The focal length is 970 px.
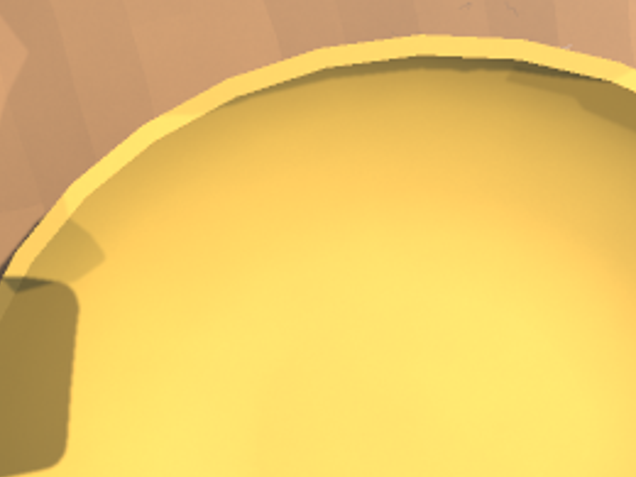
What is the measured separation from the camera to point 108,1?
194 millimetres

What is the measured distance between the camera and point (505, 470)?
8.23 inches

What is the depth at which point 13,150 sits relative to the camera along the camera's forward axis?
20.2 centimetres

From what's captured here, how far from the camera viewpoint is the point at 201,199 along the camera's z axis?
0.181 meters

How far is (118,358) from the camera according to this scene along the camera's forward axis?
0.196 m

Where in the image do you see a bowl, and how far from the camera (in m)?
[436, 463], 0.210 m

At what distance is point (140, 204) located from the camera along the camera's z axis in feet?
0.574

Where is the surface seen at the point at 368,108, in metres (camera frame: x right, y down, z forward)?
(0.009, -0.022, 0.171)

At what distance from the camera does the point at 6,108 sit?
7.89 inches

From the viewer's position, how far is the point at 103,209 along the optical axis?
0.170 meters
